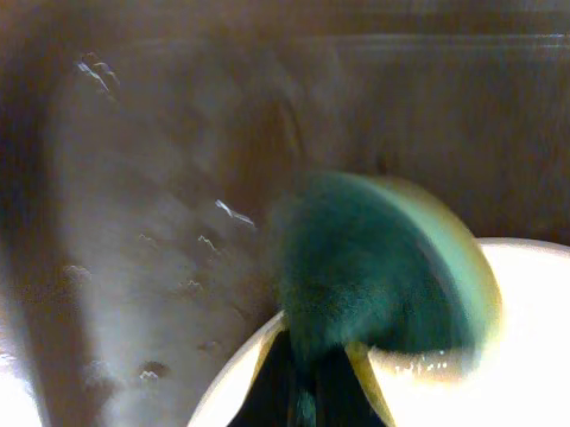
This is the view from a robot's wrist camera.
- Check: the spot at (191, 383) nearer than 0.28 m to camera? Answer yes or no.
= yes
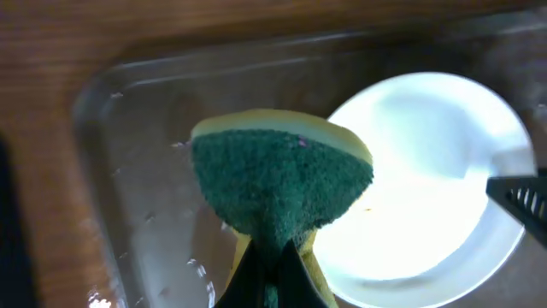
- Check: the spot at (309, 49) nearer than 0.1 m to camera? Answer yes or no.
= no
